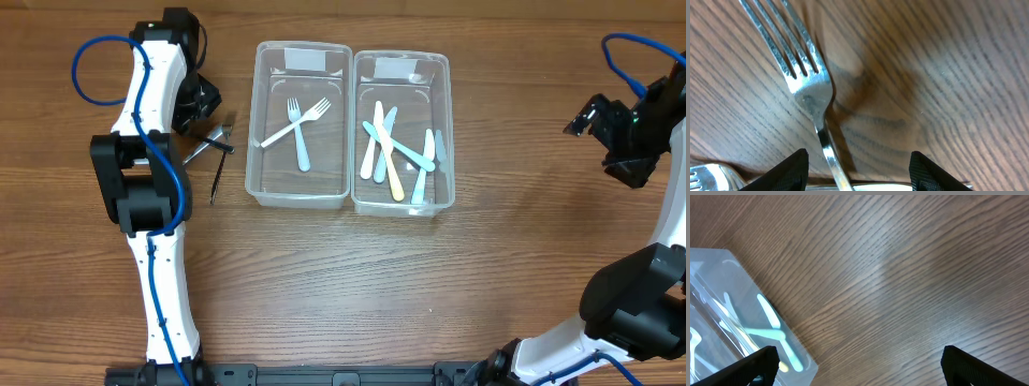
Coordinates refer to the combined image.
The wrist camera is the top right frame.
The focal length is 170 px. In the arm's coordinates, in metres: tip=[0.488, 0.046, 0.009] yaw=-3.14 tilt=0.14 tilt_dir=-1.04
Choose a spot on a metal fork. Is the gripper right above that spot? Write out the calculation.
Metal fork: pixel (812, 90)
Going straight down, the gripper lands at: (860, 141)
Error right in the image ≈ -0.028 m
Error up in the image ≈ 0.033 m
Image right, in the arm's axes = (cos(yaw), sin(yaw)) = (cos(-3.14), sin(-3.14)) = (-1.000, -0.002)
Image up, in the arm's axes = (-sin(yaw), cos(yaw)) = (0.002, -1.000)
Move = error right × image right + error up × image up = -0.028 × (-1.000, -0.002) + 0.033 × (0.002, -1.000) = (0.028, -0.033) m
Target = tip + move = (0.488, 0.046) + (0.028, -0.033) = (0.516, 0.013) m
Distance to move = √(0.028² + (-0.033)²) = 0.043 m
Lined up (within 0.02 m)? 0.043 ≥ 0.02, so no
